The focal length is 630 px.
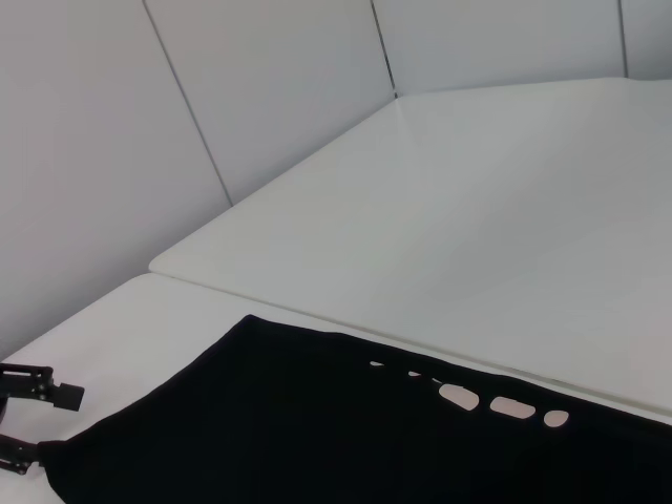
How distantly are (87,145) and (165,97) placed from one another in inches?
4.84

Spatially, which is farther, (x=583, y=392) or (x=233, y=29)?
(x=233, y=29)

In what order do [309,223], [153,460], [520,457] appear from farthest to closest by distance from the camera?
[309,223], [153,460], [520,457]

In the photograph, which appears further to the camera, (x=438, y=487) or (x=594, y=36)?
(x=594, y=36)

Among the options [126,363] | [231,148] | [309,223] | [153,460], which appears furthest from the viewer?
[231,148]

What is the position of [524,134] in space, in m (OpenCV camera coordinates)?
(0.232, -0.152, 0.816)

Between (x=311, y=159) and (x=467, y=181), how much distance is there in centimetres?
32.9

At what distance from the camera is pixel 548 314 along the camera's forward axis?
1.602ft

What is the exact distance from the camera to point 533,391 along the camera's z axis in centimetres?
41.0

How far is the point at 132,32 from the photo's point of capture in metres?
0.81

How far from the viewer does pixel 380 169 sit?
2.848ft

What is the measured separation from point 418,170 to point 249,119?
0.28 m

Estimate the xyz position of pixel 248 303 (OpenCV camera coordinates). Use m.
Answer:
(-0.097, 0.051, 0.652)

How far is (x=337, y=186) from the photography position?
33.99 inches

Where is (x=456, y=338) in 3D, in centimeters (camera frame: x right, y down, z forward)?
(8.9, 6.6, 49.7)

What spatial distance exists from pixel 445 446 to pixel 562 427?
6.9 centimetres

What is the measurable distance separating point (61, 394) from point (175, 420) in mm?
115

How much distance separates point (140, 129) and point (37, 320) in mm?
273

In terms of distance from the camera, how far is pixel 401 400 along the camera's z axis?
1.446ft

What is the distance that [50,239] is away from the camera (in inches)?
30.90

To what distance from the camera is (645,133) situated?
0.71 meters

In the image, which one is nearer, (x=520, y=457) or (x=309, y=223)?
(x=520, y=457)

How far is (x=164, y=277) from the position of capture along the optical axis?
0.78 m
